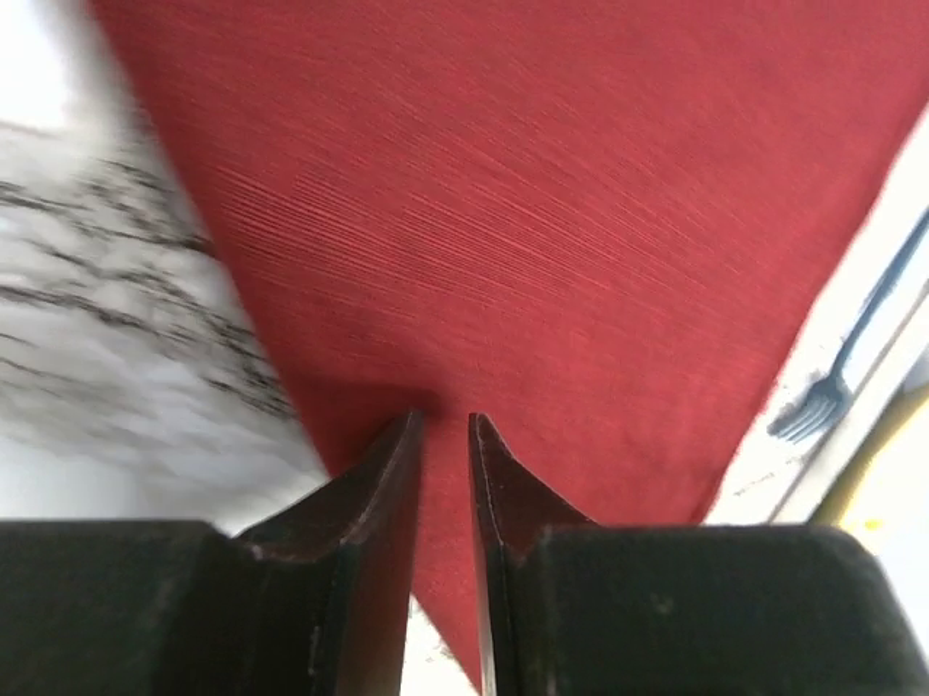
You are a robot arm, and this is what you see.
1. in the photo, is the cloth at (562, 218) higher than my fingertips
Yes
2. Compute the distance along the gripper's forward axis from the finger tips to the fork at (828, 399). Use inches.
5 in
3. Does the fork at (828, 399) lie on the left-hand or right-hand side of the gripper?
Right
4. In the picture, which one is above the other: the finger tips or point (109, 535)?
The finger tips
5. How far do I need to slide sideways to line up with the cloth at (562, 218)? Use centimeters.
3 cm right
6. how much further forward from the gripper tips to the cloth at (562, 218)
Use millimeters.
43 mm
